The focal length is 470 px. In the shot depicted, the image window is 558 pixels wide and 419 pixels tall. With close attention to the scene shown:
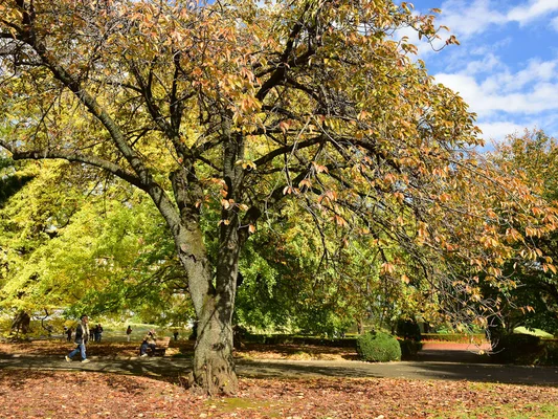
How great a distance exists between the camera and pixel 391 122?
6366 millimetres

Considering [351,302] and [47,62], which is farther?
[351,302]

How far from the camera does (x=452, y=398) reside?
890 centimetres

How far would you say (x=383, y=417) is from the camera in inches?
264

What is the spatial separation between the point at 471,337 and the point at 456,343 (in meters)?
31.9

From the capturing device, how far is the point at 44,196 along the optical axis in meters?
18.7

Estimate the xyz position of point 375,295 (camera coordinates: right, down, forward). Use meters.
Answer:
(2.54, 2.28, 12.31)

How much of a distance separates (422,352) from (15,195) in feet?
79.8

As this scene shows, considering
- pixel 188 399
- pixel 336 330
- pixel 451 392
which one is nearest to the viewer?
pixel 188 399

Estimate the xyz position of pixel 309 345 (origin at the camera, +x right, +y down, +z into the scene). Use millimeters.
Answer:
(1890, 8418, 29019)

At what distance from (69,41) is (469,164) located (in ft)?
23.3

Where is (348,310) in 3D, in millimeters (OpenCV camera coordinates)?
(2689, 3928, 18145)

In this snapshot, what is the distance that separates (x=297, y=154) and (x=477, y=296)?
11.2ft

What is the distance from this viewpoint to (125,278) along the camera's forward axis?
52.3ft

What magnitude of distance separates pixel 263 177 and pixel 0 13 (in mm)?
6106

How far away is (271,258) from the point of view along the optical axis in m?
17.3

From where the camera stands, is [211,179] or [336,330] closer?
[211,179]

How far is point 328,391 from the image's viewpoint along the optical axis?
9.36 m

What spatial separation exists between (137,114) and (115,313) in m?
8.71

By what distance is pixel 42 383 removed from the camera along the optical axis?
8.90 meters

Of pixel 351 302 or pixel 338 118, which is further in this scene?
pixel 351 302

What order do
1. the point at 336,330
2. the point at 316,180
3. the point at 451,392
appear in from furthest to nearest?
the point at 336,330
the point at 451,392
the point at 316,180

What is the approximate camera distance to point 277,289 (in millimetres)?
18519
